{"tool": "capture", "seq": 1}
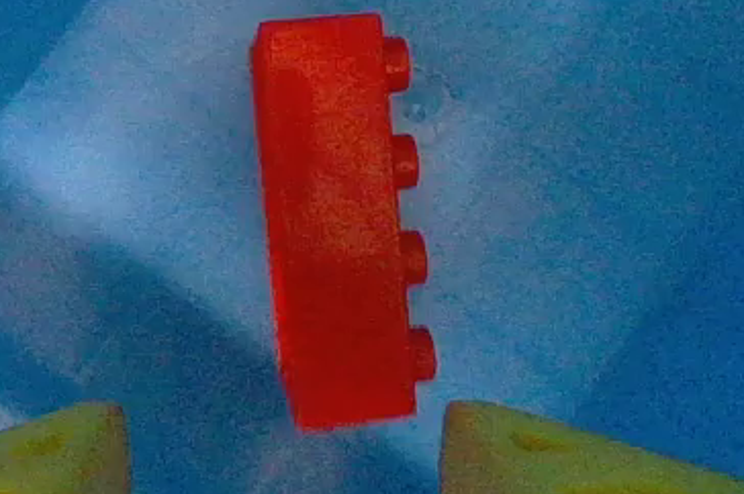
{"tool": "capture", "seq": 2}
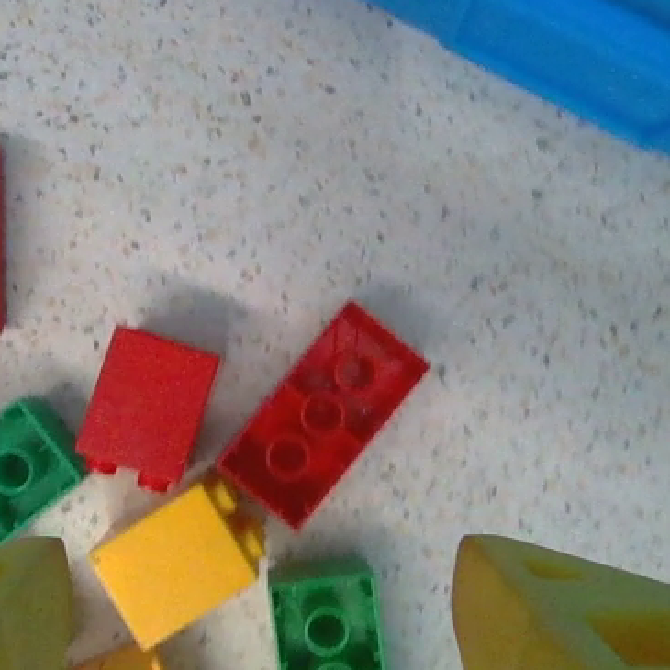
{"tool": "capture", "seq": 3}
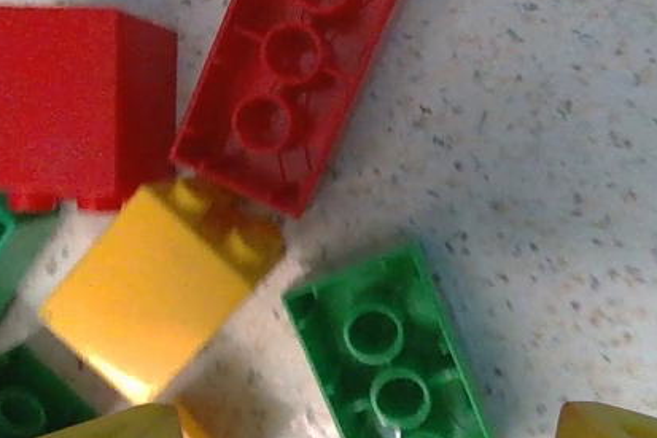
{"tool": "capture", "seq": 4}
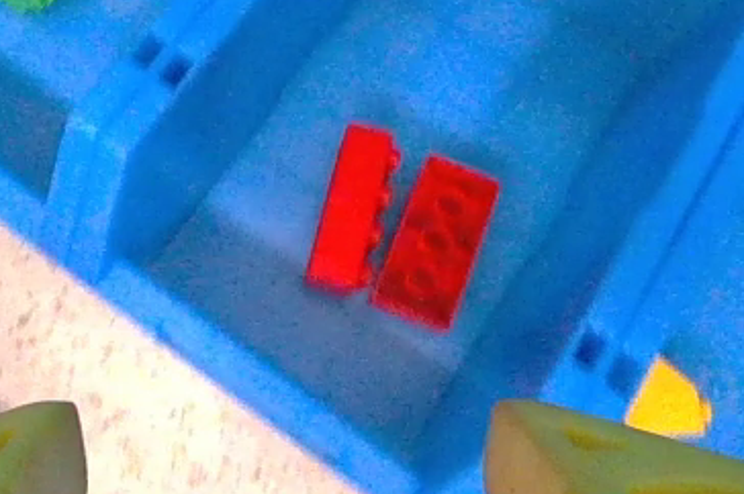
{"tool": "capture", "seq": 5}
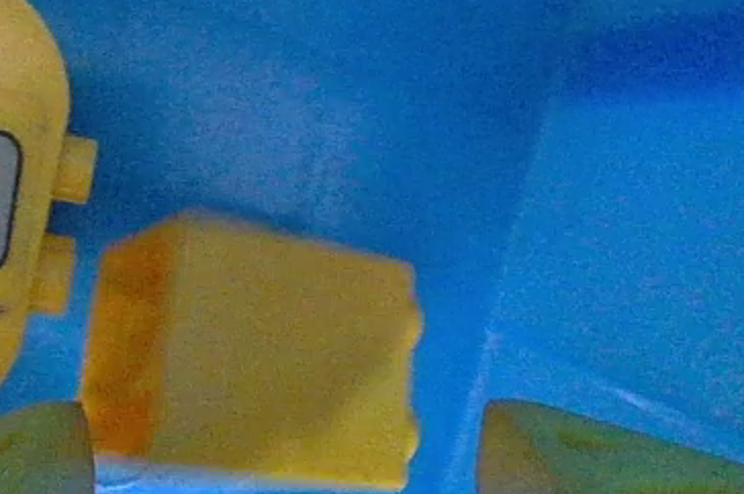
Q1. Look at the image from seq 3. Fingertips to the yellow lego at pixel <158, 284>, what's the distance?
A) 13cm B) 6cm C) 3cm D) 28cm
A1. B) 6cm

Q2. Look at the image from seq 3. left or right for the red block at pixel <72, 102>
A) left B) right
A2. A) left

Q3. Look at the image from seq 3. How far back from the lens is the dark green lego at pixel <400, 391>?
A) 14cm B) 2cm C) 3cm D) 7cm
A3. A) 14cm

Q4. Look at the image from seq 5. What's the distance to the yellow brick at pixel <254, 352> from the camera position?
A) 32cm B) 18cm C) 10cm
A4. C) 10cm

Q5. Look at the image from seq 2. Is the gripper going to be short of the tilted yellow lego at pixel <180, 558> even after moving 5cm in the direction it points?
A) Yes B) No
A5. A) Yes

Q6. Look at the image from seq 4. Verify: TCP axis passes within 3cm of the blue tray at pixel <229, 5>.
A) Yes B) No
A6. A) Yes

